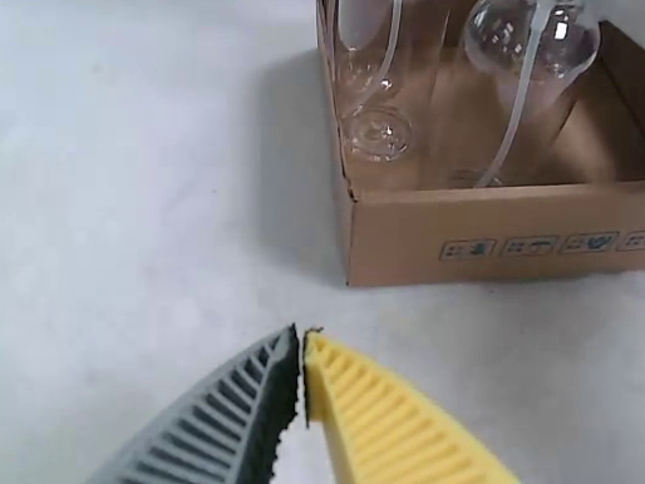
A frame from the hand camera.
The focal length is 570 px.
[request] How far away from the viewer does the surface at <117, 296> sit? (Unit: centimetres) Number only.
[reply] 22.1
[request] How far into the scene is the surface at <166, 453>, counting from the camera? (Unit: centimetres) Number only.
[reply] 9.1
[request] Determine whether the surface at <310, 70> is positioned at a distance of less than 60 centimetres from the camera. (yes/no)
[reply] Yes
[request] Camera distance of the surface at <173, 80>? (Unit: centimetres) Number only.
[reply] 29.7
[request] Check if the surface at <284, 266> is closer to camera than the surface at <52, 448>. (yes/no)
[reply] No
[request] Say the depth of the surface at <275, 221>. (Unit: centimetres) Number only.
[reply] 24.4
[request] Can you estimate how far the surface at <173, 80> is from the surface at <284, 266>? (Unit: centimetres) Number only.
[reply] 13.1
